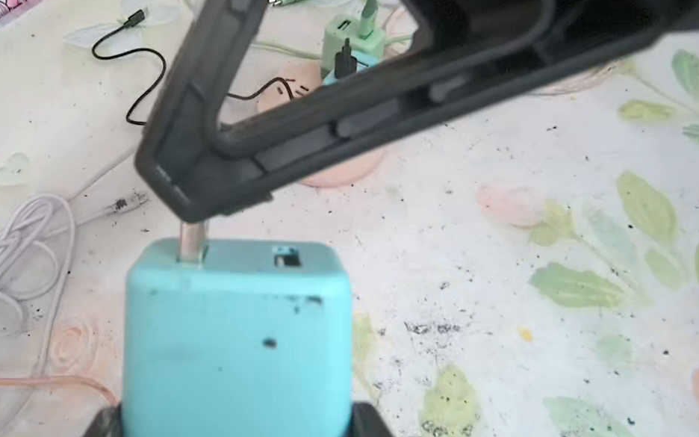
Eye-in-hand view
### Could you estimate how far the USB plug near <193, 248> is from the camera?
8.9 centimeters.

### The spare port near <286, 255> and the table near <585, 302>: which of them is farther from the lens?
The table.

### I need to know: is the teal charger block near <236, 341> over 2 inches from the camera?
Yes.

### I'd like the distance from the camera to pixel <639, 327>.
35.0 centimeters.

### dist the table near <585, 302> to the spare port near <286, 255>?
30.0 centimeters.

